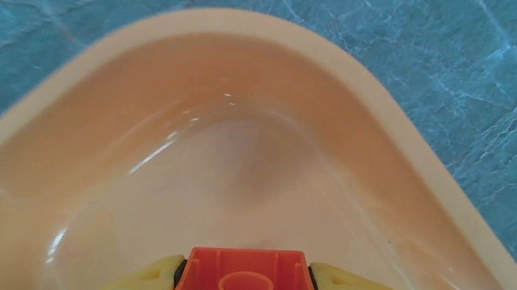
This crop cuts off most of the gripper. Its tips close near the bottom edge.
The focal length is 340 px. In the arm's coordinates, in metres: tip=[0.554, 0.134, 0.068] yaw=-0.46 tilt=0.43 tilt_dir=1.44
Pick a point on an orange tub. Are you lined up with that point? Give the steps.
Orange tub: pixel (147, 120)
Going straight down, the gripper lands at: (254, 280)
Gap right in the image ≈ -0.045 m
Gap up in the image ≈ 0.046 m
Image right, in the arm's axes = (cos(yaw), sin(yaw)) = (cos(-0.46), sin(-0.46)) = (0.896, -0.444)
Image up, in the arm's axes = (-sin(yaw), cos(yaw)) = (0.444, 0.896)
Move = gap right × image right + gap up × image up = -0.045 × (0.896, -0.444) + 0.046 × (0.444, 0.896) = (-0.020, 0.061) m
Target = tip + move = (0.554, 0.134) + (-0.020, 0.061) = (0.534, 0.195) m
Distance to move = √((-0.020)² + 0.061²) = 0.064 m
Lined up (within 0.02 m)? 0.064 ≥ 0.02, so no
